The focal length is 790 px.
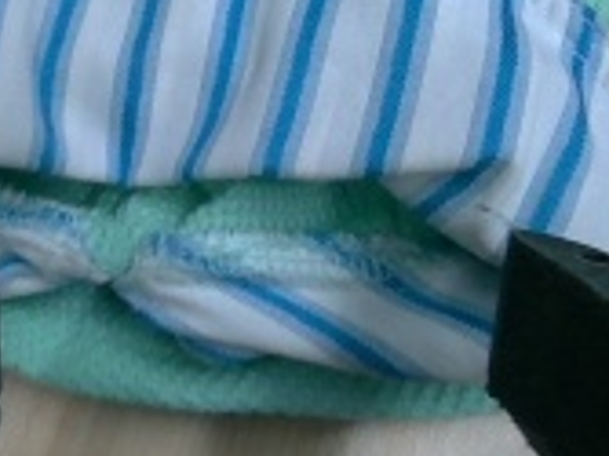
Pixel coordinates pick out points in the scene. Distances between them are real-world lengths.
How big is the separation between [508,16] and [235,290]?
0.059 meters

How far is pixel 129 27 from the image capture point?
0.401 ft

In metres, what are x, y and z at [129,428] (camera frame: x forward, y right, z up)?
(0.130, -0.030, -0.034)

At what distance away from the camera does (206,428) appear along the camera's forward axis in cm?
13.3

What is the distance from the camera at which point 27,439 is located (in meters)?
0.126

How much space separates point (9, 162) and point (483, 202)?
0.068 meters

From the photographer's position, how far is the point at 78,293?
12.3 centimetres

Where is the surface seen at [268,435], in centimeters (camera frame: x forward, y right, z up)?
(13.6, -0.7, -3.6)

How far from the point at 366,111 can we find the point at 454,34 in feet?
0.057

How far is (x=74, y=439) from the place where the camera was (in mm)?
128

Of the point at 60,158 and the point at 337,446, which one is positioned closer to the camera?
the point at 60,158

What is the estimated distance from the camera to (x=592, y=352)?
3.36 inches

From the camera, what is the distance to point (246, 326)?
0.125 meters

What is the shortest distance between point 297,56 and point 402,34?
0.053 ft

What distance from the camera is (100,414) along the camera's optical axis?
13.0 cm

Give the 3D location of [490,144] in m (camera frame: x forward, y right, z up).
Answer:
(0.121, 0.026, 0.012)

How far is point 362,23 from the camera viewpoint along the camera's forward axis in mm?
124

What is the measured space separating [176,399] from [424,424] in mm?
44

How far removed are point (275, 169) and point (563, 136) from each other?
40mm
